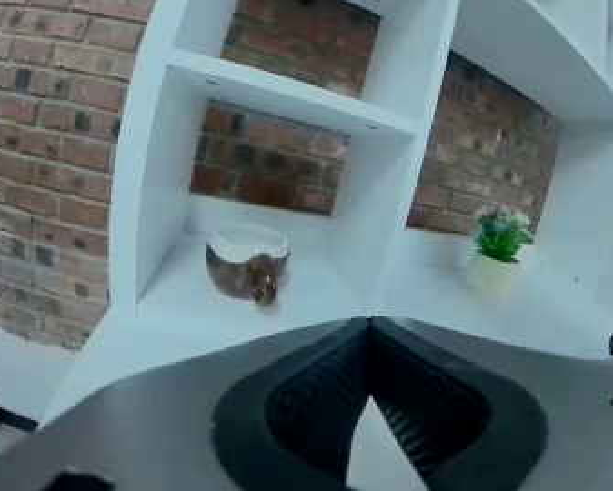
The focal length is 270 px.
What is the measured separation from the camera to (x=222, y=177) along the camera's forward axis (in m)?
0.535

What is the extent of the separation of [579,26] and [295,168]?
71.6cm

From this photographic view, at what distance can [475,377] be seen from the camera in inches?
2.49

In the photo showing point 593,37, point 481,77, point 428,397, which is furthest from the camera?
point 481,77

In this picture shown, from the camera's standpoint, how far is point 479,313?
1.350ft

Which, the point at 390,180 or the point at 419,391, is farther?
the point at 390,180

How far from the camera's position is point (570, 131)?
543mm

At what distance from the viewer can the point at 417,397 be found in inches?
3.26

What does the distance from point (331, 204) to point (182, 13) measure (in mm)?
464

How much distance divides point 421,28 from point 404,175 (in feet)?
0.661

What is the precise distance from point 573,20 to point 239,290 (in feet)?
2.709

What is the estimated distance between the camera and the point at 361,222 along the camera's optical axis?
1.243 ft

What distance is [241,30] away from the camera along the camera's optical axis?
429mm

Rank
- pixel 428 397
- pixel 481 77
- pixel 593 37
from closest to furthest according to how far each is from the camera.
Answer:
1. pixel 428 397
2. pixel 593 37
3. pixel 481 77

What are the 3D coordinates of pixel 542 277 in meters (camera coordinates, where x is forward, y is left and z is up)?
(0.635, -0.679, -0.128)

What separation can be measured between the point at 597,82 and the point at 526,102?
338 mm

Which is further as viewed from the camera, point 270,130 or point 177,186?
point 270,130

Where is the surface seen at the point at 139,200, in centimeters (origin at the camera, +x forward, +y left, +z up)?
(23.6, 15.1, 3.4)

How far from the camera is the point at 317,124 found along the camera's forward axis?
0.415m

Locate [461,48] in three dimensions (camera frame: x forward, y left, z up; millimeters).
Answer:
(418, -314, 410)

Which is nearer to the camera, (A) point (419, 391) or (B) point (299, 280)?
(A) point (419, 391)

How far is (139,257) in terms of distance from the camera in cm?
26.4

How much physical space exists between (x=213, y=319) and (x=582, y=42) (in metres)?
0.811
